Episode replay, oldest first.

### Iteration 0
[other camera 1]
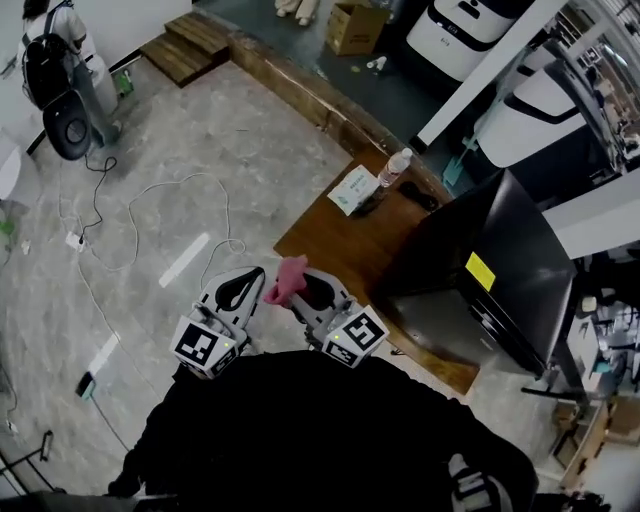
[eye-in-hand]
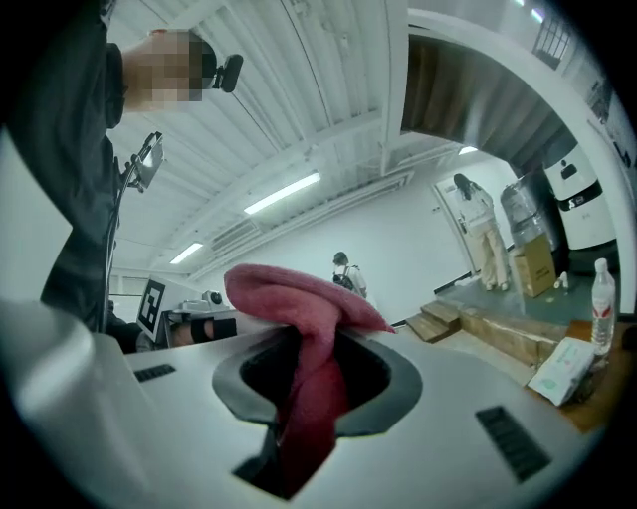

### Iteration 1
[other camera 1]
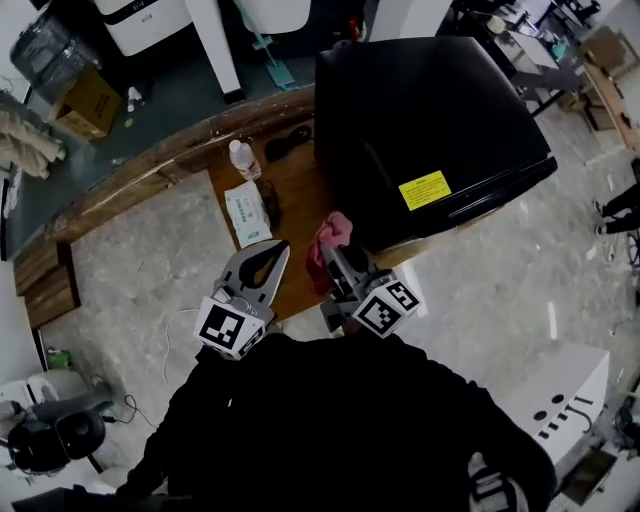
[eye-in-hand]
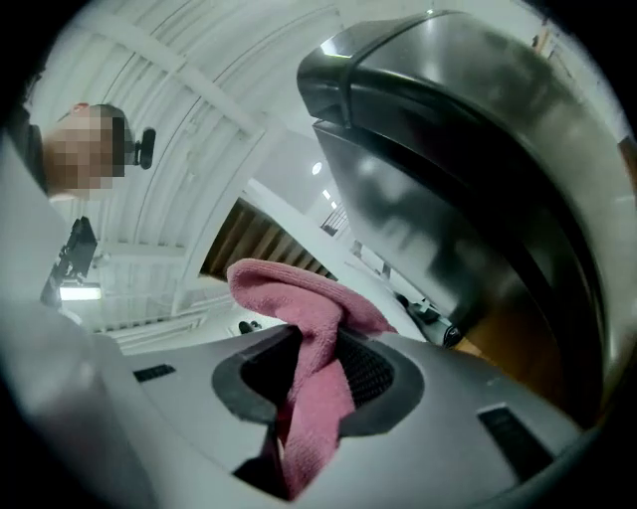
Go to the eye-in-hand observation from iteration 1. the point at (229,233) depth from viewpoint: 6.4 feet
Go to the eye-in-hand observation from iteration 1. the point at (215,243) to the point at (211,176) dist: 3.1 feet
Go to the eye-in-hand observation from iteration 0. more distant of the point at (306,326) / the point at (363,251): The point at (363,251)
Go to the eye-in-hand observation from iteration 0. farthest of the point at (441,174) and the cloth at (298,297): The point at (441,174)
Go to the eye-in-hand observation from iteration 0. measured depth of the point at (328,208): 9.5 feet
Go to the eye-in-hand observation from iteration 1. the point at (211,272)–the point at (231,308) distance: 5.8 feet
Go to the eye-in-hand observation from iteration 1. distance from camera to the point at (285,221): 4.5 feet
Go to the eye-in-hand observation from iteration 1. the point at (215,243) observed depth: 6.4 feet
